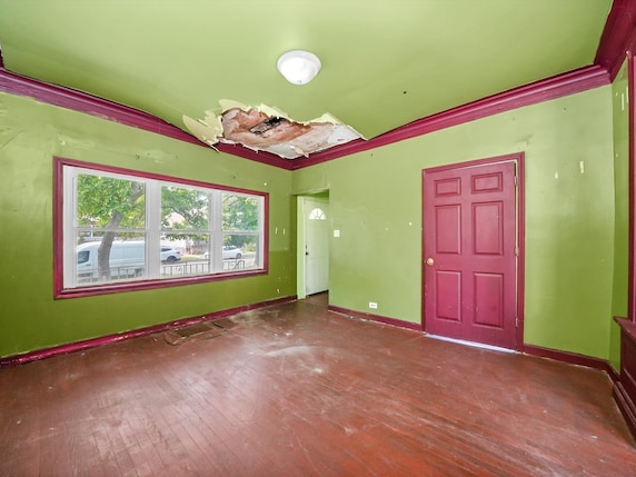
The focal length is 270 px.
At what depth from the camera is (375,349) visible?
299 centimetres

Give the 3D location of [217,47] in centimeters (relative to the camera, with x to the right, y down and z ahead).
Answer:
(-78, -147, 208)

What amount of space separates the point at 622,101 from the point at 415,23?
1860 millimetres

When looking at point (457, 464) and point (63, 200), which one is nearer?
point (457, 464)

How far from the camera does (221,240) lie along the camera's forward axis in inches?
169

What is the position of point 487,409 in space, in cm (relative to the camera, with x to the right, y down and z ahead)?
(119, 120, 195)

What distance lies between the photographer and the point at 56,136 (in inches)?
109

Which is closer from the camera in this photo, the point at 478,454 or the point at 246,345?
the point at 478,454

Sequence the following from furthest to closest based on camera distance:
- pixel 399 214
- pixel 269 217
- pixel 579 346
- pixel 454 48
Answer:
pixel 269 217 > pixel 399 214 > pixel 579 346 > pixel 454 48

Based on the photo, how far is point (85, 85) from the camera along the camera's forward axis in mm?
2620

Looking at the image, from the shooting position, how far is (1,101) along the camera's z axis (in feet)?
8.22

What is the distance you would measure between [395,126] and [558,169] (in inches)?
71.3

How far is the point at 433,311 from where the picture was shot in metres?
3.47

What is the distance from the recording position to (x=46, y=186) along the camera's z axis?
8.91 ft

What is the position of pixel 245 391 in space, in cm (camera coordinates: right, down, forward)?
(-58, 122, 215)

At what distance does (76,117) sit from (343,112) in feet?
9.59

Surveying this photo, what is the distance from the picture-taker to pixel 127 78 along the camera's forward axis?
2.48 m

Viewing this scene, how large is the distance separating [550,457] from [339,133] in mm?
3667

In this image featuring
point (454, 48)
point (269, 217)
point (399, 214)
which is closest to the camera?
point (454, 48)

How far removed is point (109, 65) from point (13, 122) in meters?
1.23

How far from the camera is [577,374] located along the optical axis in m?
2.44

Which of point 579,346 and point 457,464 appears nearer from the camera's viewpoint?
point 457,464

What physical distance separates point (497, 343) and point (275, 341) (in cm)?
247
